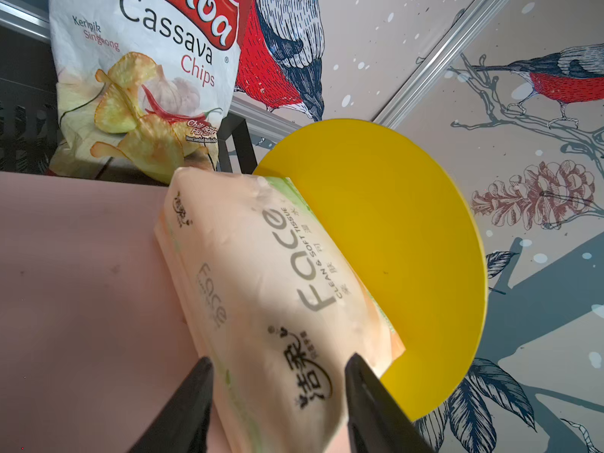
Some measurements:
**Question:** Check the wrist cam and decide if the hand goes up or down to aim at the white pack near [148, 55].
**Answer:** up

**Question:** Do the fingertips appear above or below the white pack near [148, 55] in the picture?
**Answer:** below

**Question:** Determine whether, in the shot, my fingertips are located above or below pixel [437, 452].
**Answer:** above

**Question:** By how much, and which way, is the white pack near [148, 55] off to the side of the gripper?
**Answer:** 108 millimeters left

